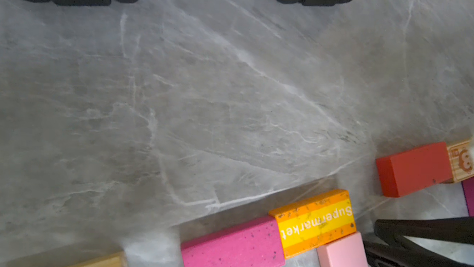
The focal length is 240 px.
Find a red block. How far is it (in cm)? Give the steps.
Position in the image: (410, 171)
Endpoints: (409, 150), (420, 189)
Size in pixels = √((420 - 409)² + (189 - 150)²) = 41 px
Actual size ≈ 3.0 cm
Distance from the camera = focal length × actual size / size in pixels = 240 × 3.0 / 41 = 17.6 cm
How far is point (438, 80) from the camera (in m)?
0.223
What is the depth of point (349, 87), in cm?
19.5
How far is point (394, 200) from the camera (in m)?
0.200
